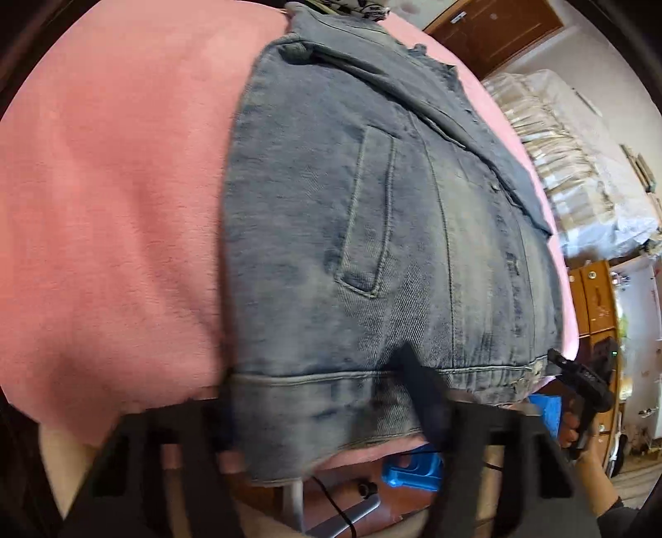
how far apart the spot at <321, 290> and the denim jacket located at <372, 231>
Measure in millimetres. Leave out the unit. 44
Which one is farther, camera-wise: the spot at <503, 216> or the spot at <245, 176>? spot at <503, 216>
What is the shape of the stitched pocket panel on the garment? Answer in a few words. A long, narrow slanted strip
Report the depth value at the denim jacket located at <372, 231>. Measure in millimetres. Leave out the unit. 123
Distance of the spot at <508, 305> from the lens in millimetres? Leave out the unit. 190
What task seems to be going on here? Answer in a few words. Handling or folding a garment
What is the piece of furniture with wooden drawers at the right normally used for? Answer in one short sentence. It is normally used for storing things.
